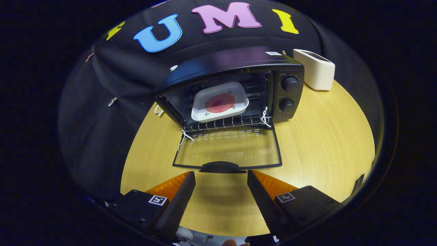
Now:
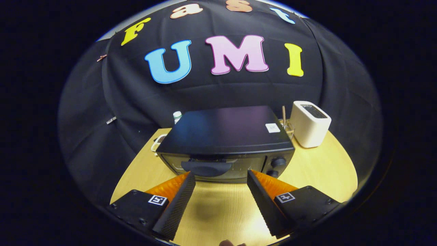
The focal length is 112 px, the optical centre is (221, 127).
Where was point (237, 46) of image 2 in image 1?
[225, 10]
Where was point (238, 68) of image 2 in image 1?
[230, 26]
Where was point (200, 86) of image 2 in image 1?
[194, 46]
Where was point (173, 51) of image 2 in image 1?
[161, 25]
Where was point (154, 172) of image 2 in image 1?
[158, 134]
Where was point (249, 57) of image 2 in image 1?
[239, 17]
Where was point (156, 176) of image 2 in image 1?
[161, 137]
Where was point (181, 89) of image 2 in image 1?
[176, 51]
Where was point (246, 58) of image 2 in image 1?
[236, 18]
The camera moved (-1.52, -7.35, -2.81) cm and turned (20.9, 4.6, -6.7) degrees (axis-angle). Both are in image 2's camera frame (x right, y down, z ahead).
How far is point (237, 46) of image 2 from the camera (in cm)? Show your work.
Same point in image 1: (225, 10)
Lens distortion: too large to triangulate
Depth by eye ~ 53.3 cm
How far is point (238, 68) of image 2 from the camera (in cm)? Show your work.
Same point in image 1: (230, 26)
Lens distortion: too large to triangulate
Depth by eye ~ 62.9 cm
